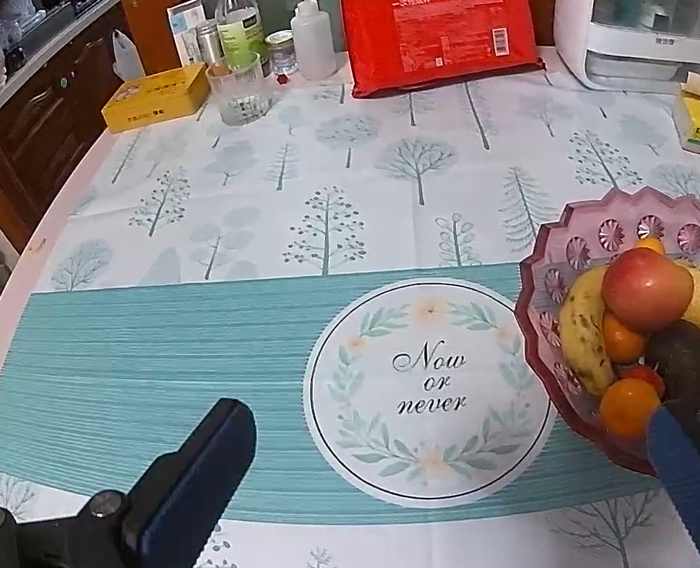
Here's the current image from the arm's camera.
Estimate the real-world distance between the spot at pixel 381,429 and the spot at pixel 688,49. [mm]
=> 656 mm.
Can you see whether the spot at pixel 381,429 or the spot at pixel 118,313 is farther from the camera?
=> The spot at pixel 118,313.
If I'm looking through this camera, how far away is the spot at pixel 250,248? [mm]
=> 491 mm.
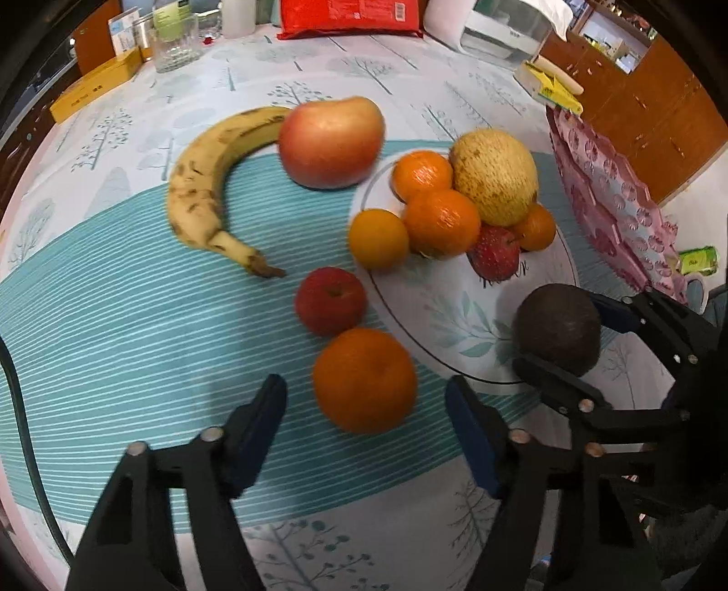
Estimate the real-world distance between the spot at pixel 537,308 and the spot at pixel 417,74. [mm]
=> 349 mm.
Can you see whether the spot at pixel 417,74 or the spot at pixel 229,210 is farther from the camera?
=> The spot at pixel 417,74.
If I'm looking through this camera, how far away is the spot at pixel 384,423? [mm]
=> 104 mm.
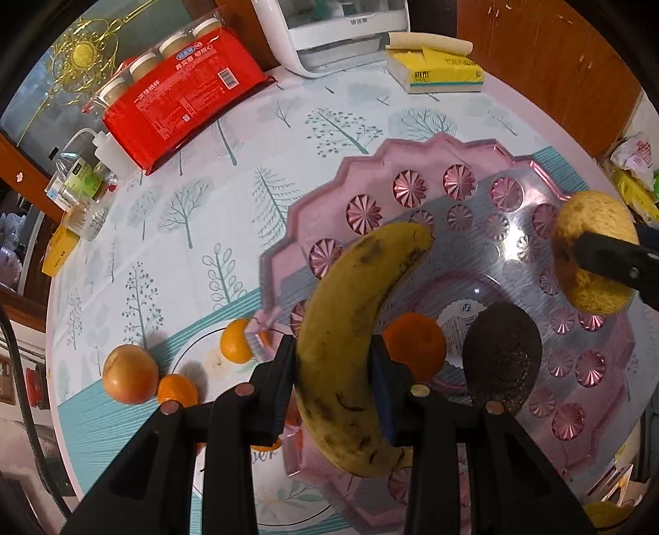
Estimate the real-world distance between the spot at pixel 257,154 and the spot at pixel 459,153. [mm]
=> 242 mm.
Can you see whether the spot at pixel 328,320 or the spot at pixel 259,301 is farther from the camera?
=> The spot at pixel 259,301.
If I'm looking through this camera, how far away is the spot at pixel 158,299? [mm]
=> 243 mm.
